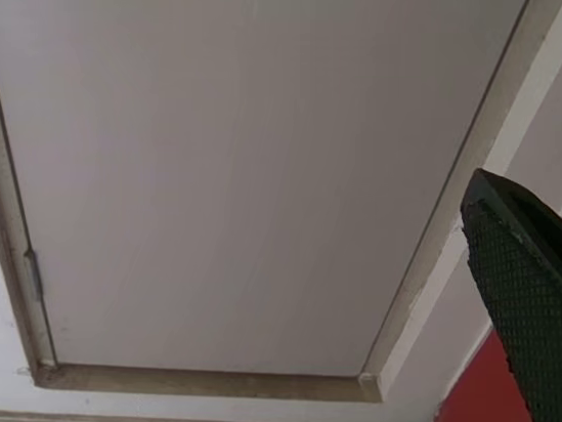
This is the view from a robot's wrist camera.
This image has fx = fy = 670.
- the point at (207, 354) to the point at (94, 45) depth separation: 16.8 inches
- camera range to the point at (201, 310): 38.0 inches
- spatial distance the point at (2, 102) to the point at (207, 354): 21.6 inches
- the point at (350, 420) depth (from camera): 46.1 inches
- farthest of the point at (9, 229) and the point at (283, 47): The point at (9, 229)
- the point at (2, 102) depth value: 26.3 inches
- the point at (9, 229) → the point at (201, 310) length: 11.9 inches
